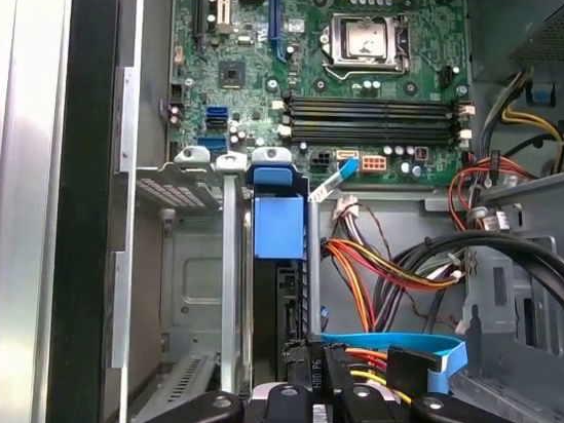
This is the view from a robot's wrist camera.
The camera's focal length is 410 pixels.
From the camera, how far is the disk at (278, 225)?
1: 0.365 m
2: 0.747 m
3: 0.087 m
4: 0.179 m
4
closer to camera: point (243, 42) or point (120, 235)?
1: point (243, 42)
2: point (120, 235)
2
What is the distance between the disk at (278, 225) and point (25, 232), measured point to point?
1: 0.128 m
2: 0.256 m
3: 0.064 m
2
